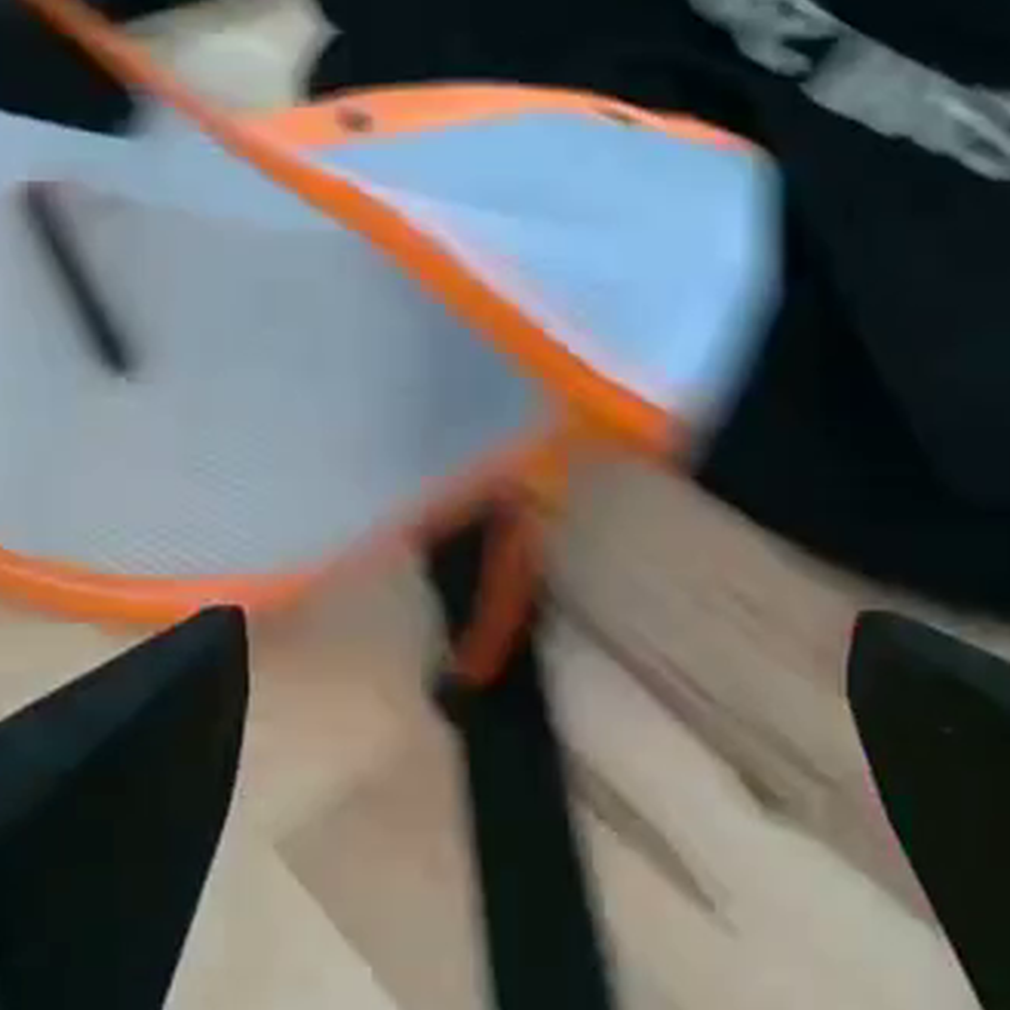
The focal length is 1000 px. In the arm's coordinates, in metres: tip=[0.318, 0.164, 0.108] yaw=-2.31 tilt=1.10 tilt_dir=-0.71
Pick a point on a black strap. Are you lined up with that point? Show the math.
Black strap: pixel (517, 830)
Spot straight below the gripper: (553, 997)
Offset right in the picture ≈ -0.006 m
Offset up in the picture ≈ 0.035 m
Picture right, in the arm's axes = (cos(yaw), sin(yaw)) = (cos(-2.31), sin(-2.31)) = (-0.674, -0.739)
Picture up, in the arm's axes = (-sin(yaw), cos(yaw)) = (0.739, -0.674)
Move = offset right × picture right + offset up × picture up = -0.006 × (-0.674, -0.739) + 0.035 × (0.739, -0.674) = (0.030, -0.019) m
New position = tip + move = (0.318, 0.164) + (0.030, -0.019) = (0.348, 0.145) m
Length of the move = √(0.030² + (-0.019)²) = 0.036 m
Lined up (within 0.02 m)? 0.036 ≥ 0.02, so no
